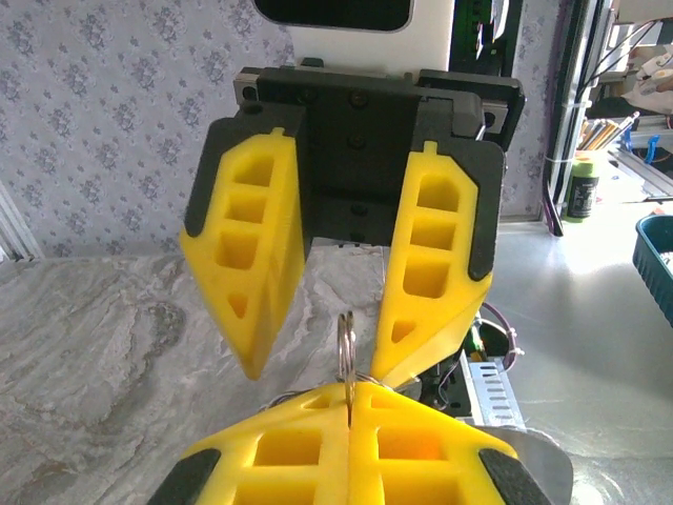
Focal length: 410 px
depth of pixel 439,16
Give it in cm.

Approximately 11.4 cm.

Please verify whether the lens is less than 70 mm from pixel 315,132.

No.

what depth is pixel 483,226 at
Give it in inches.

Approximately 4.2 in.

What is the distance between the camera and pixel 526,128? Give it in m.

Approximately 0.672 m.

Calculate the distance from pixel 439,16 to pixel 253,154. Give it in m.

Approximately 0.064 m.

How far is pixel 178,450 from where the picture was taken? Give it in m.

Approximately 0.423 m.

